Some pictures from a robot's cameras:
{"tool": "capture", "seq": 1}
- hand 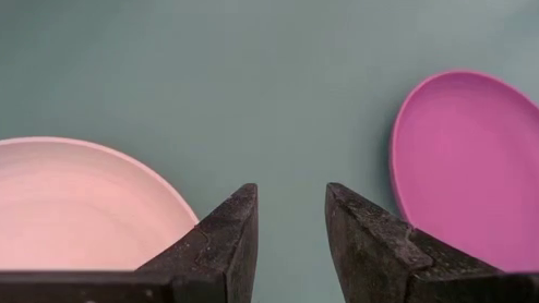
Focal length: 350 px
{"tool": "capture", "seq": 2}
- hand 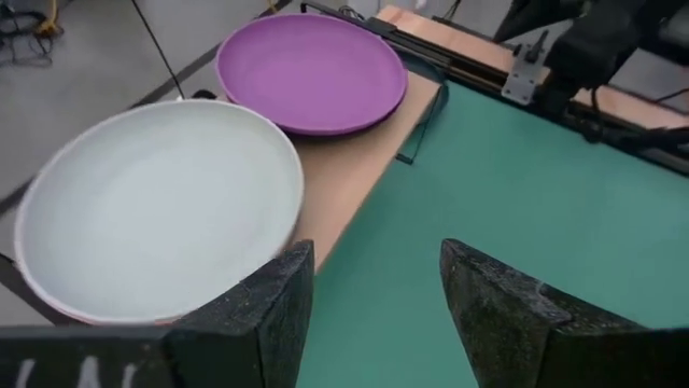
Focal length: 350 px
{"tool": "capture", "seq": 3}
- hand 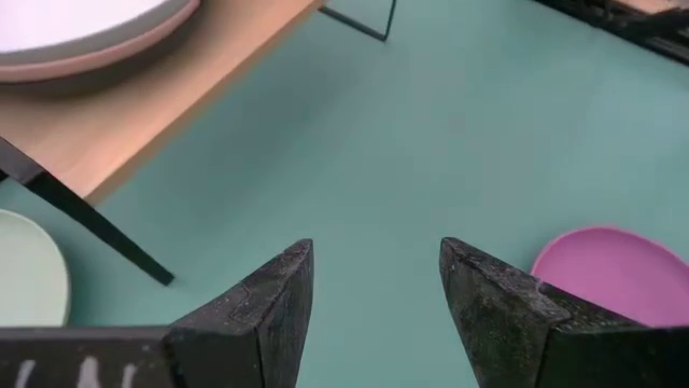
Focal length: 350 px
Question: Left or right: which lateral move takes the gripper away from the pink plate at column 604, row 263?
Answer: left

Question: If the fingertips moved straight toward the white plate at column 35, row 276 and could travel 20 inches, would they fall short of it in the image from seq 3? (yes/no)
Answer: no

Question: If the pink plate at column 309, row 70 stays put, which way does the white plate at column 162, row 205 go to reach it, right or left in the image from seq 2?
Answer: right

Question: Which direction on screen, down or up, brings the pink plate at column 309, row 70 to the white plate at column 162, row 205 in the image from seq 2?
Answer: down

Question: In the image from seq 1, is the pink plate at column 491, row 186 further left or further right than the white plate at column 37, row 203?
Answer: right

